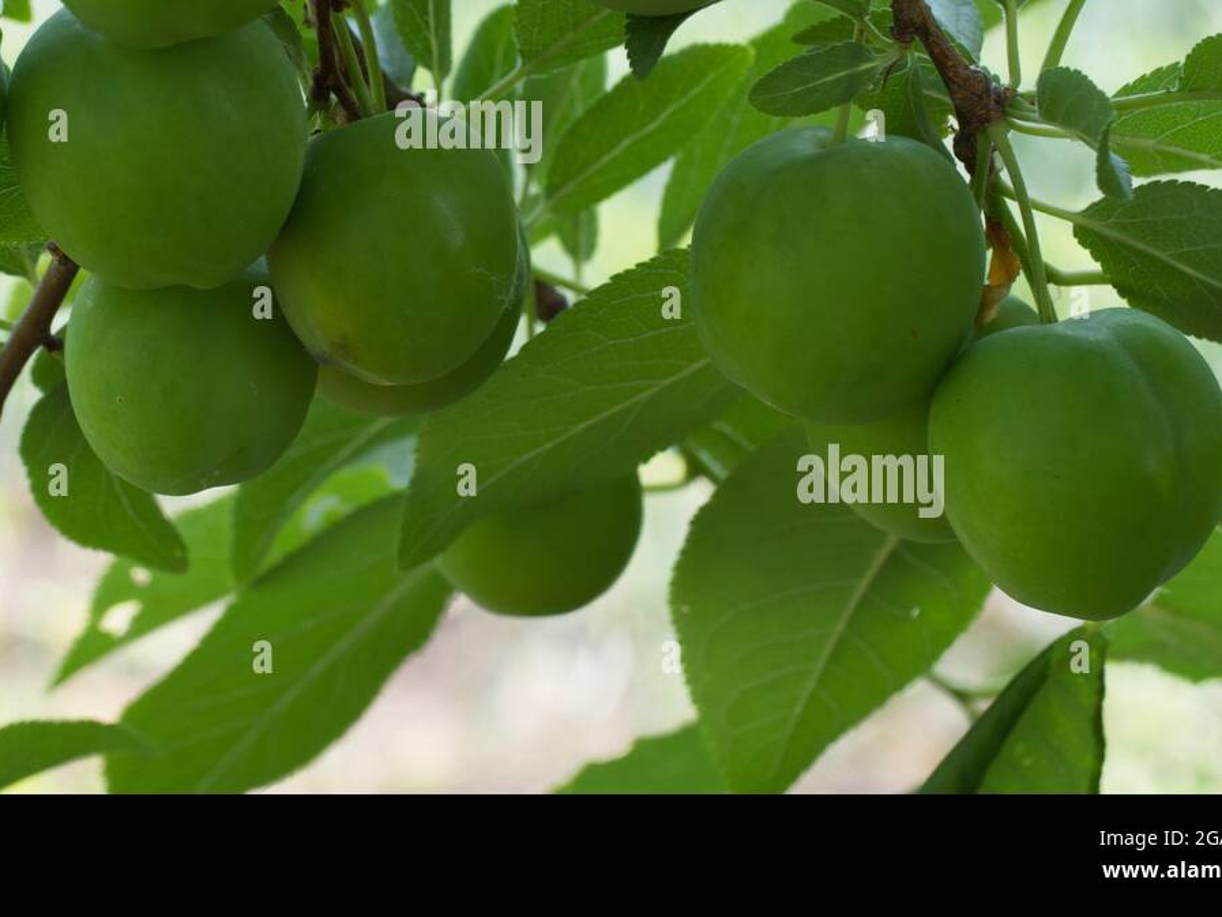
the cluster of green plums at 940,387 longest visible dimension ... 6.1 cm
